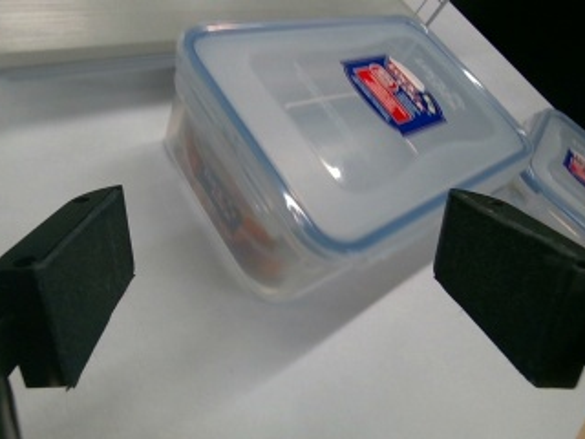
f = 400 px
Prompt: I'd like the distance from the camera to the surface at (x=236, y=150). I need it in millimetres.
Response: 148 mm, roughly.

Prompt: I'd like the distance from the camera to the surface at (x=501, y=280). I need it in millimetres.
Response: 87 mm, roughly.

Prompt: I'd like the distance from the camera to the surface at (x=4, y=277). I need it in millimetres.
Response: 62 mm, roughly.

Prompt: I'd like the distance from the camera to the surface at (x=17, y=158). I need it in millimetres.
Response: 168 mm, roughly.

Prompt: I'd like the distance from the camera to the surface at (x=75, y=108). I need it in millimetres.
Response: 197 mm, roughly.

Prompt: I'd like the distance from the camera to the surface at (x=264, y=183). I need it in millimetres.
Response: 143 mm, roughly.

